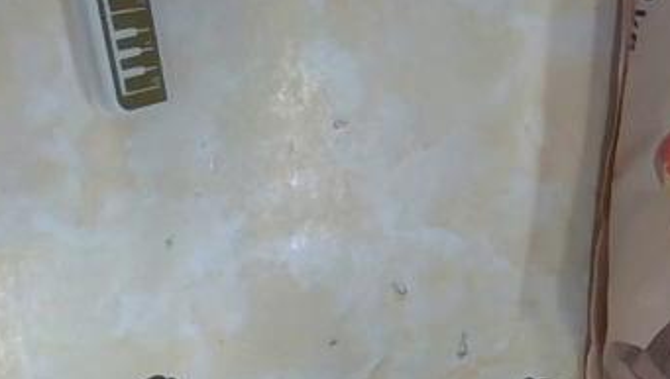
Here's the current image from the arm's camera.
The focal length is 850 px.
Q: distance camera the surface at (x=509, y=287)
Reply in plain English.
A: The surface at (x=509, y=287) sits 12.4 in from the camera.
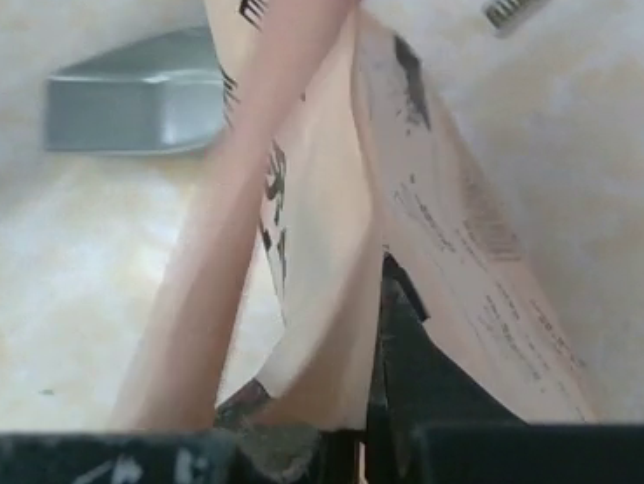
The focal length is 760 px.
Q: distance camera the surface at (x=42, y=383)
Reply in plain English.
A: The surface at (x=42, y=383) sits 18.9 in from the camera.
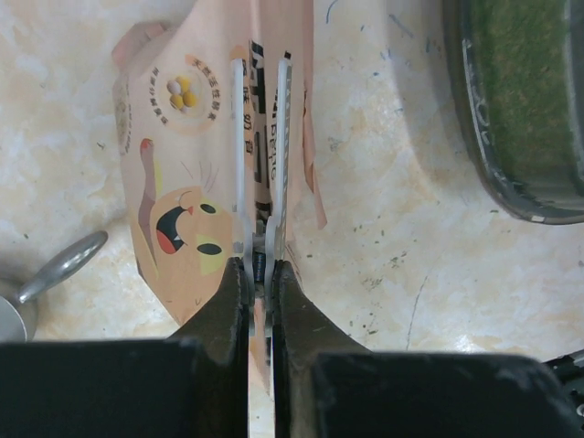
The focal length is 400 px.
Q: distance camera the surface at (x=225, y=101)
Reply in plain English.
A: The surface at (x=225, y=101) sits 7.2 in from the camera.
